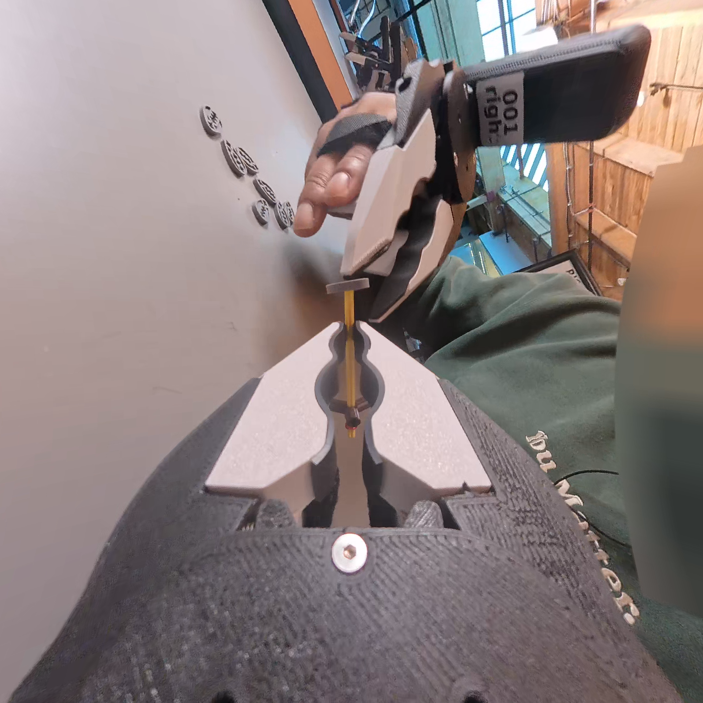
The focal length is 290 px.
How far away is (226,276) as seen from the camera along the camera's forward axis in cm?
16.3

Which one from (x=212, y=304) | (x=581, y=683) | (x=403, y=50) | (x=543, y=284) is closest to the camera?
(x=581, y=683)

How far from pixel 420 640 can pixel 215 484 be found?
0.05m

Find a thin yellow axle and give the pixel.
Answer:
(350, 365)

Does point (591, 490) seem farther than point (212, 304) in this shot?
Yes

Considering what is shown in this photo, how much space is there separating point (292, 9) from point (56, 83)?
54.1cm

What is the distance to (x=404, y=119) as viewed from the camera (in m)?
0.14

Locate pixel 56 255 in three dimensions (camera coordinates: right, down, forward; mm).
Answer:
(-93, -30, 93)

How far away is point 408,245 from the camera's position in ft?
0.57

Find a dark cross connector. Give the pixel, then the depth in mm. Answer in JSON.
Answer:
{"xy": [348, 409], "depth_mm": 161}

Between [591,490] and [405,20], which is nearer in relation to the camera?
[591,490]

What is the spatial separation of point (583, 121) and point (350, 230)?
14.8 centimetres

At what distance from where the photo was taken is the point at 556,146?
4.35 metres

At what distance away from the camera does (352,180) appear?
15.1 centimetres

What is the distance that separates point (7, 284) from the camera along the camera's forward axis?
0.08 meters

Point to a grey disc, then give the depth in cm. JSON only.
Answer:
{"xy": [348, 285], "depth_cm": 13.4}

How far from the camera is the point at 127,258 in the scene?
11.4cm

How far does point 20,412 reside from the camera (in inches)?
2.93

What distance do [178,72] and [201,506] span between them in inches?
10.05

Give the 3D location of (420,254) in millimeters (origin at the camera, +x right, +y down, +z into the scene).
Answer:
(39, -54, 164)
